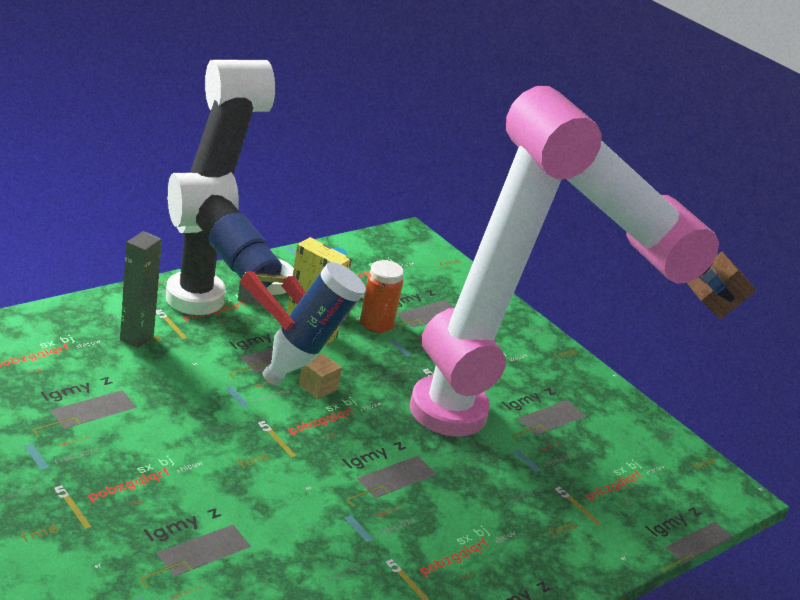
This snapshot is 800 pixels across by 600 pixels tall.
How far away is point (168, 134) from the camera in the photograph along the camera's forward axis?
14.398 ft

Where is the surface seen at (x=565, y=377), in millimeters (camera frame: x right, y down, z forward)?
(305, 143, 2222)

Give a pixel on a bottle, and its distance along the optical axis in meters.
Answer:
(314, 320), 1.664 meters

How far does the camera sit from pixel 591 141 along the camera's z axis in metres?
1.782

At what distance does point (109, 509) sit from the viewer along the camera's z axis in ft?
5.683

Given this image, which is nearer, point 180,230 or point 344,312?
point 344,312

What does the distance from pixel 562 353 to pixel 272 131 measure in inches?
99.25

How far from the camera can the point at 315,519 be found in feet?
5.873

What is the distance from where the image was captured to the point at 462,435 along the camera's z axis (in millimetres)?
2014

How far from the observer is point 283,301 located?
2.268 meters

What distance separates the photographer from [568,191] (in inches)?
180.47

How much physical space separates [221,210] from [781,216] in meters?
3.444

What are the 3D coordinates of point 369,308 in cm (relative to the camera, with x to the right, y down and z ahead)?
(-5.6, 1.6, 220.8)

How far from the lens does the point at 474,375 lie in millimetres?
1961

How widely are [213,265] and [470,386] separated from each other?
0.530 metres

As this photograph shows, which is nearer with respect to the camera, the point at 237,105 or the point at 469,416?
the point at 237,105

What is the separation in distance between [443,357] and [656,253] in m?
0.379
